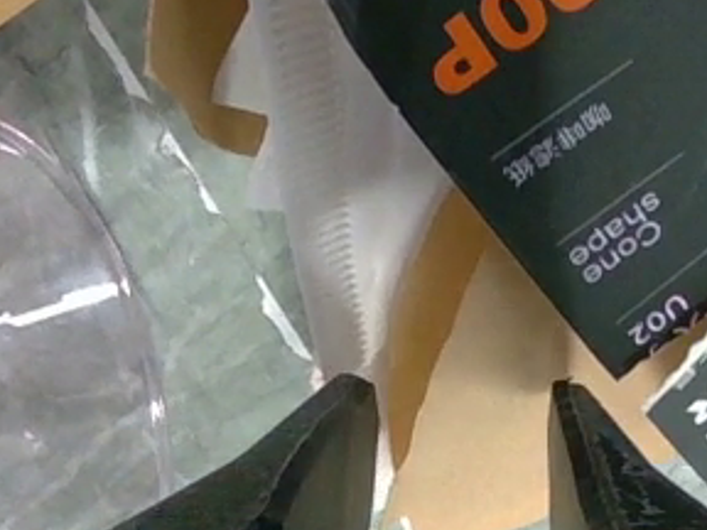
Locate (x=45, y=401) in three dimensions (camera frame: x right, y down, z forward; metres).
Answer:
(-0.053, 0.024, 0.193)

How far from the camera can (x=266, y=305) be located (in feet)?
0.64

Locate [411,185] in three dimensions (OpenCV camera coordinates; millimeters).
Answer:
(7, -9, 126)

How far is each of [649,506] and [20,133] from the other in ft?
0.34

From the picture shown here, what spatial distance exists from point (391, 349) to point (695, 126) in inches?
2.03

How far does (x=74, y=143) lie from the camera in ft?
0.53

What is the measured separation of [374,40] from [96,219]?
0.270 feet

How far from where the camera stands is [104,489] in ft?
0.70

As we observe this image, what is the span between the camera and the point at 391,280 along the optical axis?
138 millimetres

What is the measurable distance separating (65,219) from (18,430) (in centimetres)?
4.7

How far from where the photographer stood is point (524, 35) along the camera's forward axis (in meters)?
0.10

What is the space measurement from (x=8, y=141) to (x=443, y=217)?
6.7 centimetres

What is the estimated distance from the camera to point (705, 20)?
0.349 ft

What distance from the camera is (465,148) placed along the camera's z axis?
109 mm

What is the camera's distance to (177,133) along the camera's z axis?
0.543 feet

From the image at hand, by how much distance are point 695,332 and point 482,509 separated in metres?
0.05

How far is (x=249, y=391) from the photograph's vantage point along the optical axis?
0.680 feet

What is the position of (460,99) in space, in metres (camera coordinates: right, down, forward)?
(0.011, -0.017, 0.106)
